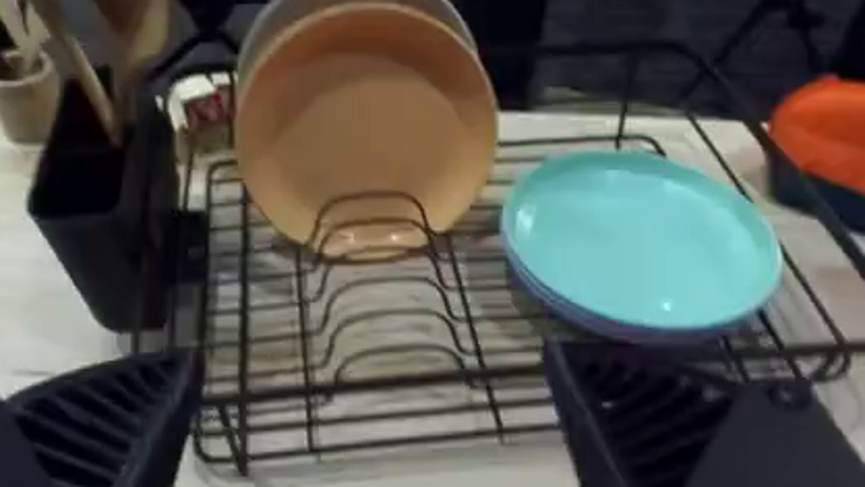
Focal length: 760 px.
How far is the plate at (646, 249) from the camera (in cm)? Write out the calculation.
Physical size ≈ 17.4 cm
Edges: (505, 247), (779, 247)
Apparent size = 779 − 505 = 274 px
Distance from the camera = focal length × physical size / apparent size = 760 × 17.4 / 274 = 48.3 cm
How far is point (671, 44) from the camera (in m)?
0.581
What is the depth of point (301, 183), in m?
0.527
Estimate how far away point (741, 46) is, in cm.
240.2
